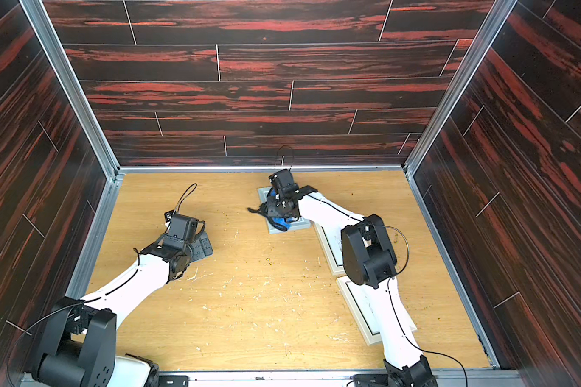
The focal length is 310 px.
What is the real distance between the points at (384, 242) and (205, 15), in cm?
71.0
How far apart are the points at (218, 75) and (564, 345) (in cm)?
105.9
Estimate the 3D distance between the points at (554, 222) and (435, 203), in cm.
43.7
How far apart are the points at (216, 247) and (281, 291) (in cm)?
25.7
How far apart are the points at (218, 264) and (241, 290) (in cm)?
11.5
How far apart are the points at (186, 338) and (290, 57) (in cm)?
83.7
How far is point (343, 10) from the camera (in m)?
0.81
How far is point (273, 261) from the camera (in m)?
0.98
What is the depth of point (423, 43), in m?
0.88
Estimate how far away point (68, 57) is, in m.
0.91
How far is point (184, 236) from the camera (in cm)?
70.8
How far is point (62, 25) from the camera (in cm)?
84.2
